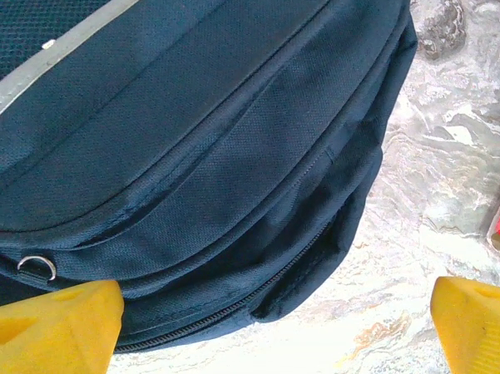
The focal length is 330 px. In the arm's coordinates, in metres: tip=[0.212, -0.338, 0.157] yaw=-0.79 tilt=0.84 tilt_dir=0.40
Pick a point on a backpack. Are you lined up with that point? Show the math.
Backpack: pixel (193, 122)
Going straight down, the gripper lands at: (220, 288)
Error right in the image ≈ -0.022 m
Error up in the image ≈ 0.061 m
Image right, in the arm's axes = (cos(yaw), sin(yaw)) = (cos(-0.79), sin(-0.79)) = (0.704, -0.710)
Image up, in the arm's axes = (-sin(yaw), cos(yaw)) = (0.710, 0.704)
Move = error right × image right + error up × image up = -0.022 × (0.704, -0.710) + 0.061 × (0.710, 0.704) = (0.028, 0.059) m
Goal = tip + move = (0.212, -0.338) + (0.028, 0.059) = (0.240, -0.279) m
Distance to move = √(0.028² + 0.059²) = 0.065 m
Lined up (within 0.02 m)? 0.065 ≥ 0.02, so no
